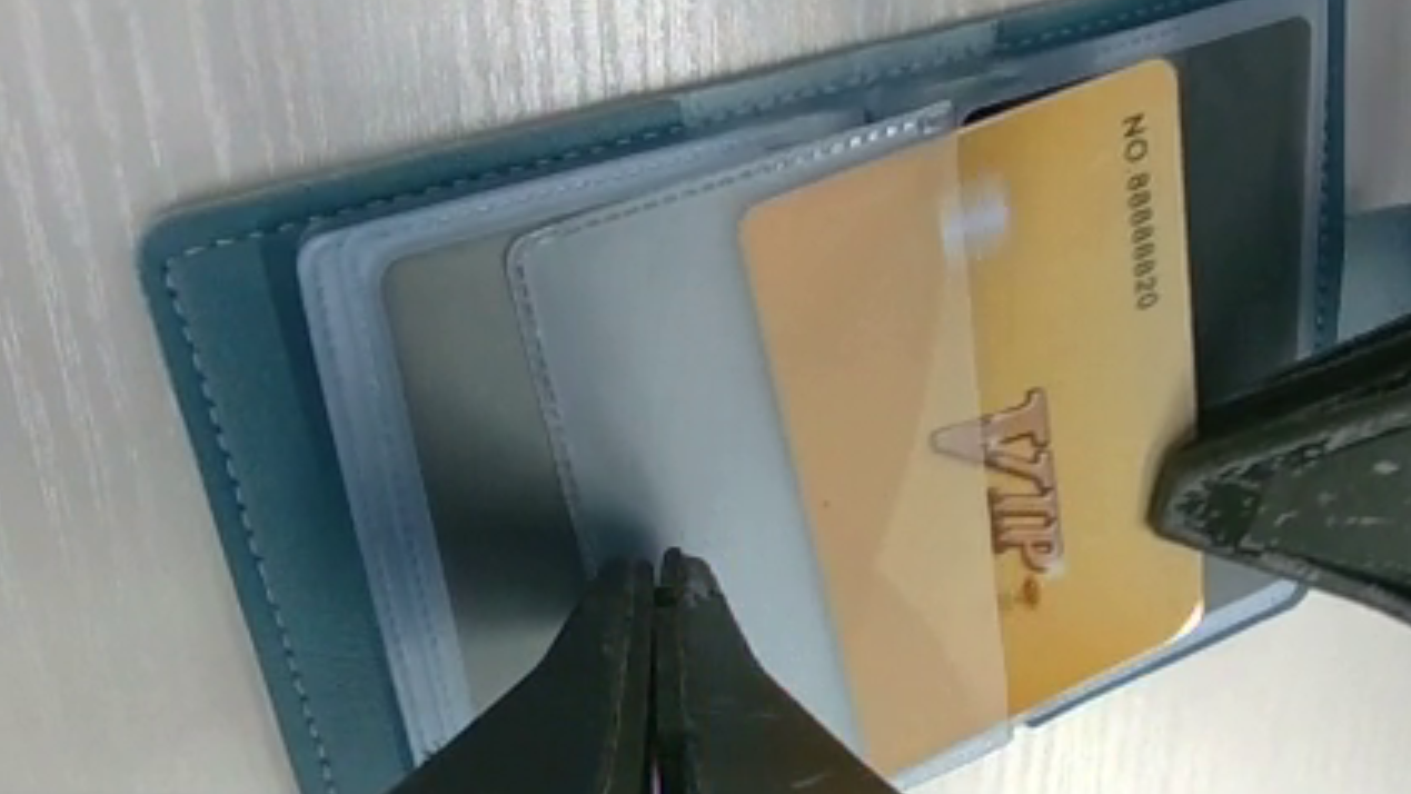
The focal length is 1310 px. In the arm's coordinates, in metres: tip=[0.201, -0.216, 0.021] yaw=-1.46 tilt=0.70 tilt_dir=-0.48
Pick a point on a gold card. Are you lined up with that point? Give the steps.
Gold card: pixel (975, 318)
Spot straight below the gripper: (616, 554)
Error right in the image ≈ 0.042 m
Error up in the image ≈ 0.027 m
Image right, in the arm's axes = (cos(yaw), sin(yaw)) = (cos(-1.46), sin(-1.46)) = (0.111, -0.994)
Image up, in the arm's axes = (-sin(yaw), cos(yaw)) = (0.994, 0.111)
Move = error right × image right + error up × image up = 0.042 × (0.111, -0.994) + 0.027 × (0.994, 0.111) = (0.032, -0.039) m
New position = tip + move = (0.201, -0.216) + (0.032, -0.039) = (0.233, -0.255) m
Length of the move = √(0.032² + (-0.039)²) = 0.050 m
Lined up (within 0.02 m)? 0.050 ≥ 0.02, so no
